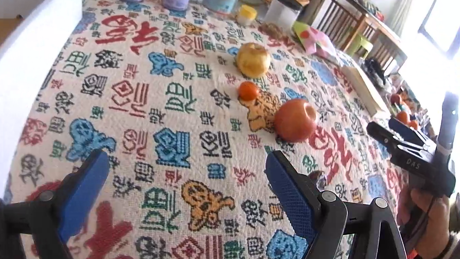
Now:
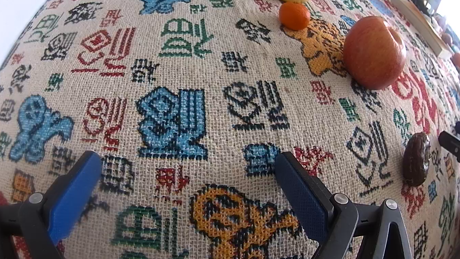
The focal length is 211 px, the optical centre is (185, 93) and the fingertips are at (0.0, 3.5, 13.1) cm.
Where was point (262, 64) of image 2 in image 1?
[222, 122]
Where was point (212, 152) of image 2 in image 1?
[192, 165]
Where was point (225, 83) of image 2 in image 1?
[200, 130]
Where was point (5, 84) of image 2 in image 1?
[50, 103]
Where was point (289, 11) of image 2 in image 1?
[244, 88]
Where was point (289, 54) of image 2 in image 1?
[239, 116]
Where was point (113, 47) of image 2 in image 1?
[136, 96]
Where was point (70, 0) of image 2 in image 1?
[94, 42]
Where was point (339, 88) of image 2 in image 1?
[266, 140]
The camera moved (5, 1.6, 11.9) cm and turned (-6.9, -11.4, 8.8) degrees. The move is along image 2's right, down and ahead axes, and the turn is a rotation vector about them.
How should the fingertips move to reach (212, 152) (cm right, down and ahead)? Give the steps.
In image 1: (192, 165)
Lens distortion: small
With the camera's turn undone = (192, 165) rotated by (6.9, 11.4, -8.8) degrees = (243, 134)
Parallax in x = 243 − 212 = 31 px
Pixels from centre = 243 − 185 = 58 px
Depth = (focal length × move right − pixels from centre × move ahead) ÷ parallax = (211 × 5 − 58 × 11.9) ÷ 31 = (1055 − 690.2) ÷ 31 = 364.8 ÷ 31 = 11.8 cm
Right of the camera = (x − centre x) × depth ÷ focal length = (212 − 185) × 11.8 ÷ 211 = 1.5 cm
Down from the camera = (y − centre y) × depth ÷ focal length = (152 − 93) × 11.8 ÷ 211 = 3.3 cm
From the fingertips = (right, down, depth) − fingertips = (1.5, 3.3, 11.8) − (0.0, 3.5, 13.1) = (1.5, -0.2, -1.3) cm
Between the fingers? yes
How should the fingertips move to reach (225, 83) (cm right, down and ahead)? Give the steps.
In image 1: (200, 130)
Lens distortion: small
With the camera's turn undone = (200, 130) rotated by (6.9, 11.4, -8.8) degrees = (247, 99)
Parallax in x = 247 − 225 = 22 px
Pixels from centre = 247 − 185 = 62 px
Depth = (focal length × move right − pixels from centre × move ahead) ÷ parallax = (211 × 5 − 62 × 11.9) ÷ 22 = (1055 − 737.8) ÷ 22 = 317.2 ÷ 22 = 14.4 cm
Right of the camera = (x − centre x) × depth ÷ focal length = (225 − 185) × 14.4 ÷ 211 = 2.7 cm
Down from the camera = (y − centre y) × depth ÷ focal length = (83 − 93) × 14.4 ÷ 211 = -0.7 cm
From the fingertips = (right, down, depth) − fingertips = (2.7, -0.7, 14.4) − (0.0, 3.5, 13.1) = (2.7, -4.2, 1.3) cm
Between the fingers? no
